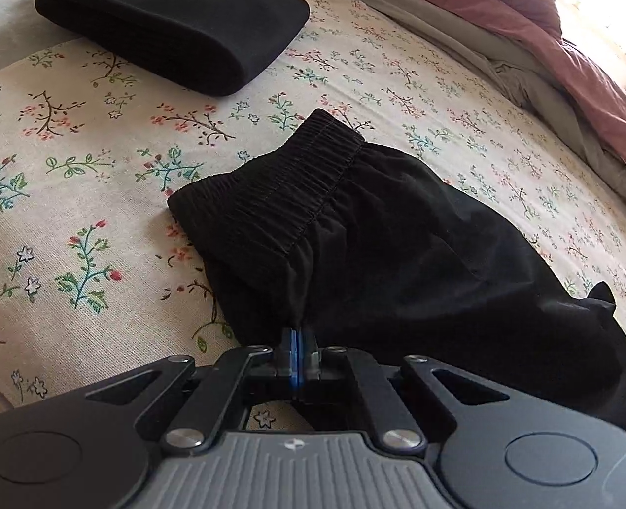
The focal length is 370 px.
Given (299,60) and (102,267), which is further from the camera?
(299,60)

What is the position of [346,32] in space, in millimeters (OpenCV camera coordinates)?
(50, -308, 442)

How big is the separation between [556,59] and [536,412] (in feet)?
2.486

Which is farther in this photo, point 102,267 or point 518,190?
point 518,190

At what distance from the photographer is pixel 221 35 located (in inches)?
9.23

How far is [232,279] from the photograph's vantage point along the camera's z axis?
0.550 feet

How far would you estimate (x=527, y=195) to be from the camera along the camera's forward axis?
0.365m

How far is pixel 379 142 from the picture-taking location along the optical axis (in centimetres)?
30.1

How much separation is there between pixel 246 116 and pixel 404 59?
1.033ft

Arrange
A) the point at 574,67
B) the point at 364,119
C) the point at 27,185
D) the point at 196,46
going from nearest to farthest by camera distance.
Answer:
1. the point at 27,185
2. the point at 196,46
3. the point at 364,119
4. the point at 574,67

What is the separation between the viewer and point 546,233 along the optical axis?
33.5 cm

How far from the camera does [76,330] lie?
131 millimetres

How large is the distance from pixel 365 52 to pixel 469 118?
15.9 centimetres

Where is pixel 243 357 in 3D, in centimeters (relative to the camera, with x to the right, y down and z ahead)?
(-1.9, 2.8, 9.6)

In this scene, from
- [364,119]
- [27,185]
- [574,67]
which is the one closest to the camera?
[27,185]

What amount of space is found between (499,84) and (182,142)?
0.635 m

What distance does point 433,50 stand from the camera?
56.1 centimetres

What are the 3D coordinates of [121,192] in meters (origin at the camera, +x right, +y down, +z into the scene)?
(-0.107, -0.035, 0.184)

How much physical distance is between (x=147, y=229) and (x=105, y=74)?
0.155 meters

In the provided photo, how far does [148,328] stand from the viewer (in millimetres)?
148

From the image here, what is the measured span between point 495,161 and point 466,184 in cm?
10.1

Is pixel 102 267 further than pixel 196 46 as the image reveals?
No

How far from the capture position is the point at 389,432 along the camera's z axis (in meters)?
0.062
